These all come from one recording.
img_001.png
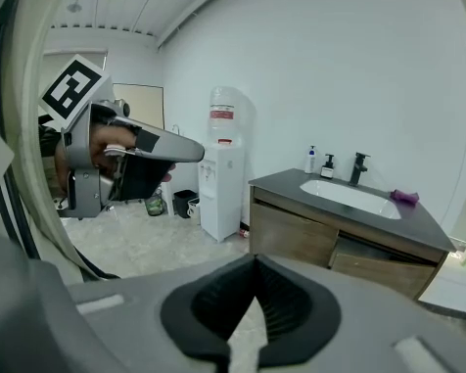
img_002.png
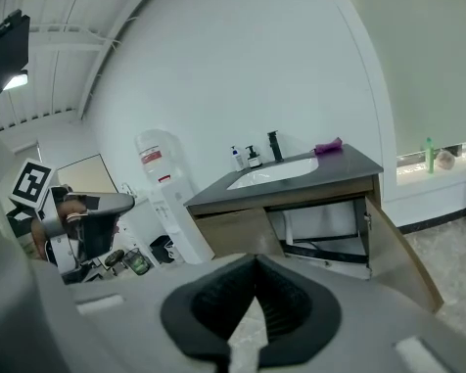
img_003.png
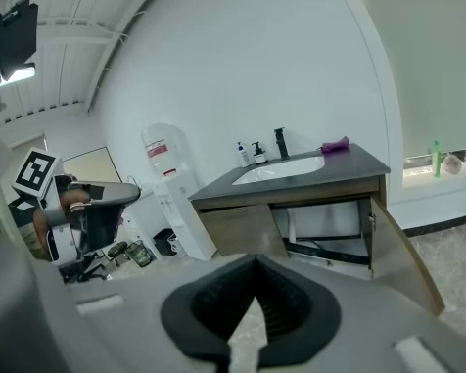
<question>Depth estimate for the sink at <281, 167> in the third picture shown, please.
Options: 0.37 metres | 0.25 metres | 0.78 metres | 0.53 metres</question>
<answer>0.78 metres</answer>
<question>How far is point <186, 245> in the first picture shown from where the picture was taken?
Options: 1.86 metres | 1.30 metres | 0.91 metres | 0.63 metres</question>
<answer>1.30 metres</answer>
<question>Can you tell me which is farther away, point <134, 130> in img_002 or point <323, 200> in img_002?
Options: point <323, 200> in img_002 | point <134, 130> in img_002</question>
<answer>point <134, 130> in img_002</answer>
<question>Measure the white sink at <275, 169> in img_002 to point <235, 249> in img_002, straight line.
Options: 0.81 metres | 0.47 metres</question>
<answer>0.47 metres</answer>
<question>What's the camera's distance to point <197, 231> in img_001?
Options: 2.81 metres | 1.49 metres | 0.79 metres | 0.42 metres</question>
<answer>1.49 metres</answer>
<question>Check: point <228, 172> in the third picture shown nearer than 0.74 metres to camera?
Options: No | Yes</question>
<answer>No</answer>
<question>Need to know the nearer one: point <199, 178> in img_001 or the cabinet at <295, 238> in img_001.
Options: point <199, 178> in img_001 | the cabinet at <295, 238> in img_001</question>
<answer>the cabinet at <295, 238> in img_001</answer>
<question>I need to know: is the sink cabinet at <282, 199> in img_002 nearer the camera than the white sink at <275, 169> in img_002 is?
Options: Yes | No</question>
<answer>Yes</answer>
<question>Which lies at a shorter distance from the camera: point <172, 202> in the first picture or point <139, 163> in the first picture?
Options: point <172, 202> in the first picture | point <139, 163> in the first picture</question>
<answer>point <139, 163> in the first picture</answer>
